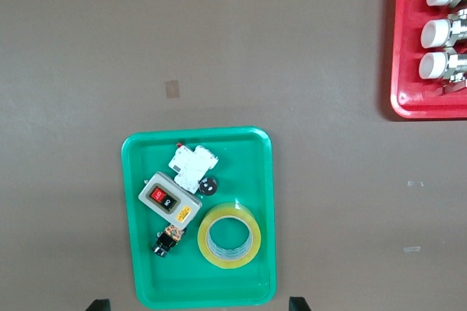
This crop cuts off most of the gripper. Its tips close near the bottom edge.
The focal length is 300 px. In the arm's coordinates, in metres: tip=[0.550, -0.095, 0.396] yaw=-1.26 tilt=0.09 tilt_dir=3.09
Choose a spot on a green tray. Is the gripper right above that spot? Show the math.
Green tray: pixel (201, 292)
Going straight down, the gripper lands at: (221, 186)
Offset right in the image ≈ -0.043 m
Offset up in the image ≈ -0.208 m
Image right, in the arm's axes = (cos(yaw), sin(yaw)) = (cos(-1.26), sin(-1.26)) = (0.306, -0.952)
Image up, in the arm's axes = (-sin(yaw), cos(yaw)) = (0.952, 0.306)
Move = offset right × image right + offset up × image up = -0.043 × (0.306, -0.952) + (-0.208) × (0.952, 0.306) = (-0.211, -0.023) m
Target = tip + move = (0.550, -0.095) + (-0.211, -0.023) = (0.339, -0.118) m
Distance to move = √((-0.211)² + (-0.023)²) = 0.212 m
Lined up (within 0.02 m)? 0.212 ≥ 0.02, so no
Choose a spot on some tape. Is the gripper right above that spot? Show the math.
Tape: pixel (230, 234)
Going straight down, the gripper lands at: (221, 186)
Offset right in the image ≈ 0.015 m
Offset up in the image ≈ -0.093 m
Image right, in the arm's axes = (cos(yaw), sin(yaw)) = (cos(-1.26), sin(-1.26)) = (0.306, -0.952)
Image up, in the arm's axes = (-sin(yaw), cos(yaw)) = (0.952, 0.306)
Move = offset right × image right + offset up × image up = 0.015 × (0.306, -0.952) + (-0.093) × (0.952, 0.306) = (-0.084, -0.043) m
Target = tip + move = (0.550, -0.095) + (-0.084, -0.043) = (0.466, -0.138) m
Distance to move = √((-0.084)² + (-0.043)²) = 0.094 m
Lined up (within 0.02 m)? 0.094 ≥ 0.02, so no
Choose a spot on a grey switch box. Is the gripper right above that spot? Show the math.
Grey switch box: pixel (170, 200)
Going straight down, the gripper lands at: (221, 186)
Offset right in the image ≈ -0.086 m
Offset up in the image ≈ -0.015 m
Image right, in the arm's axes = (cos(yaw), sin(yaw)) = (cos(-1.26), sin(-1.26)) = (0.306, -0.952)
Image up, in the arm's axes = (-sin(yaw), cos(yaw)) = (0.952, 0.306)
Move = offset right × image right + offset up × image up = -0.086 × (0.306, -0.952) + (-0.015) × (0.952, 0.306) = (-0.041, 0.077) m
Target = tip + move = (0.550, -0.095) + (-0.041, 0.077) = (0.509, -0.018) m
Distance to move = √((-0.041)² + 0.077²) = 0.087 m
Lined up (within 0.02 m)? 0.087 ≥ 0.02, so no
